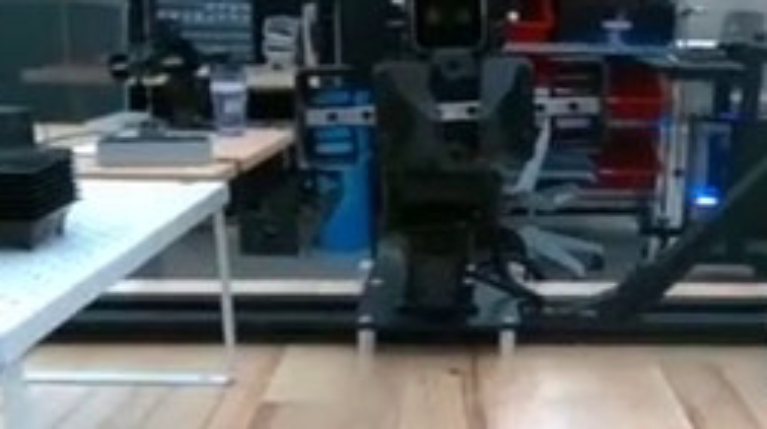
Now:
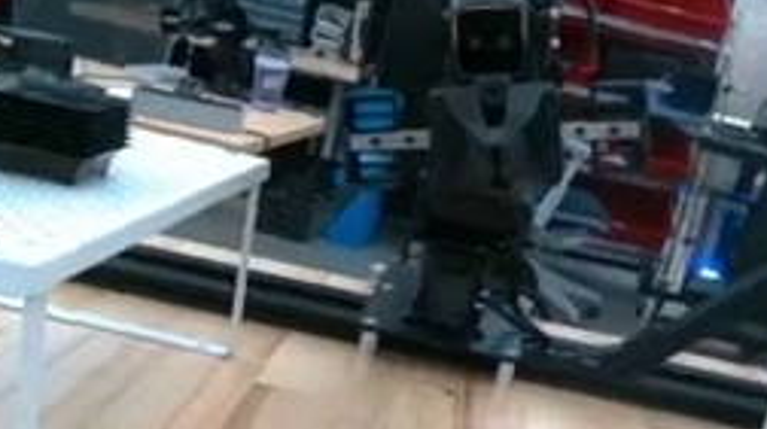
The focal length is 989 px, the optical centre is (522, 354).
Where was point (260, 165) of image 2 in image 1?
[217, 190]
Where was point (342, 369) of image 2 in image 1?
[345, 372]
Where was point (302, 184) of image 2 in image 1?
[284, 198]
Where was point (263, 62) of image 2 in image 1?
[219, 88]
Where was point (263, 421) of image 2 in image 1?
out of view
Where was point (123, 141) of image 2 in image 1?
[72, 195]
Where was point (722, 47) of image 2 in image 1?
out of view
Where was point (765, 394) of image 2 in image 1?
out of view
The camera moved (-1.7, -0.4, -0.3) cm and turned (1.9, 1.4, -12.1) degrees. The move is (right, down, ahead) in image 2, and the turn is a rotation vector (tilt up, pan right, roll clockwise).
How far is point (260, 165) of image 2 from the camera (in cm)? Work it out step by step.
In image 1: (217, 190)
Lens distortion: small
With the camera's turn undone = (217, 190) rotated by (-1.9, -1.4, 12.1) degrees = (230, 159)
Shift in x = 230 - 260 = -30 px
Pixels from centre = 230 - 522 = -292 px
Depth = (focal length · move right - pixels from centre · move ahead) / shift = (989 · (-1.7) - (-292) · (-0.3)) / (-30) = (-1681.3 - 87.6) / (-30) = -1768.9 / (-30) = 59.0 cm
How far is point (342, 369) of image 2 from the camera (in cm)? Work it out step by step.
In image 1: (345, 372)
Lens distortion: small
With the camera's turn undone = (345, 372) rotated by (-1.9, -1.4, 12.1) degrees = (317, 364)
Shift in x = 317 - 342 = -25 px
Pixels from centre = 317 - 522 = -205 px
Depth = (focal length · move right - pixels from centre · move ahead) / shift = (989 · (-1.7) - (-205) · (-0.3)) / (-25) = (-1681.3 - 61.5) / (-25) = -1742.8 / (-25) = 69.7 cm
